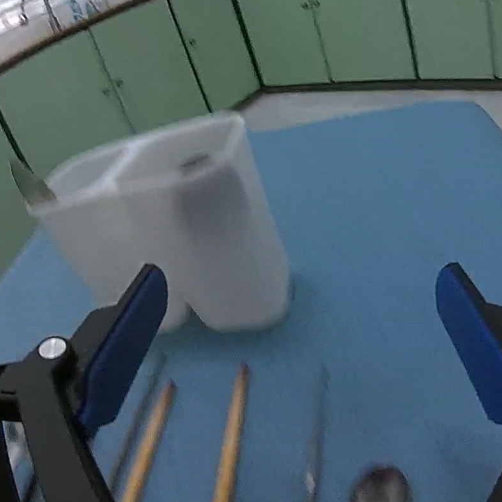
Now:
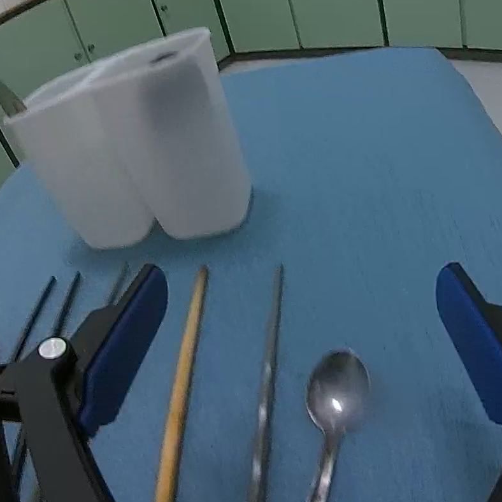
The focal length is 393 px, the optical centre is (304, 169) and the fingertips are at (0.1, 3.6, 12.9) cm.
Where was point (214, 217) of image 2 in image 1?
[252, 309]
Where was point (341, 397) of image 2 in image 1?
out of view
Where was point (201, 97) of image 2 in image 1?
[238, 200]
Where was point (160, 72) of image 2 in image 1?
[195, 181]
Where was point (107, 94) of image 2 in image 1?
[138, 198]
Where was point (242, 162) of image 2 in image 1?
[280, 250]
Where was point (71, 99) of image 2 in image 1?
[100, 198]
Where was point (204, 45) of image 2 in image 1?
[240, 142]
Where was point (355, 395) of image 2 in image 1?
out of view
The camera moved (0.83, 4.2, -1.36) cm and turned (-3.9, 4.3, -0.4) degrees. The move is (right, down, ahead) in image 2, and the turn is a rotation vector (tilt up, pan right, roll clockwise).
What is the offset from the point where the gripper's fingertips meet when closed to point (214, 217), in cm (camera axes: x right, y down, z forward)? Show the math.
Same point in image 1: (252, 309)
Lens distortion: too large to triangulate
Estimated depth ≈ 24.9 cm
Right of the camera = (x - centre x) · depth / focal length = (214 - 304) · 24.9 / 393 = -5.7 cm
Down from the camera = (y - centre y) · depth / focal length = (217 - 169) · 24.9 / 393 = 3.0 cm
Offset = (right, down, depth) - fingertips = (-5.7, 3.0, 24.9) - (0.1, 3.6, 12.9) = (-5.8, -0.6, 12.0) cm
Would the fingertips close on that exact spot? no
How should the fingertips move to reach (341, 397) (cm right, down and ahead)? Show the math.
Same point in image 1: out of view, so can't triangulate
Estimated depth ≈ 14.3 cm
Right of the camera ≈ 1.5 cm
Down from the camera ≈ 9.5 cm
Offset = (right, down, depth) - fingertips = (1.5, 9.5, 14.3) - (0.1, 3.6, 12.9) = (1.4, 5.9, 1.4) cm
Would the fingertips close on that exact spot? no
